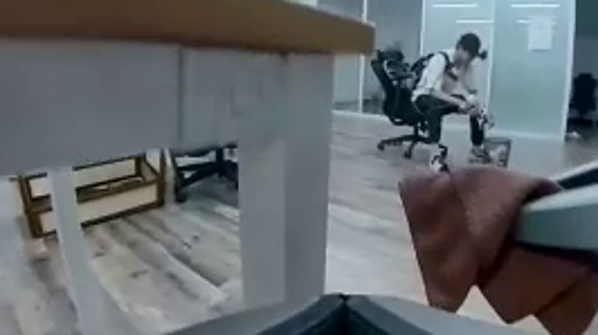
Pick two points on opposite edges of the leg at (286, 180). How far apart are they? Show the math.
Real size ~ 6.2 cm
Edge pixels: (242, 178), (327, 182)
Apparent size = sqrt((327 - 242)**2 + (182 - 178)**2) = 85 px
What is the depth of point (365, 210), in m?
1.789
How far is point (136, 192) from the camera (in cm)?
150.1
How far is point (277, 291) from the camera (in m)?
0.254
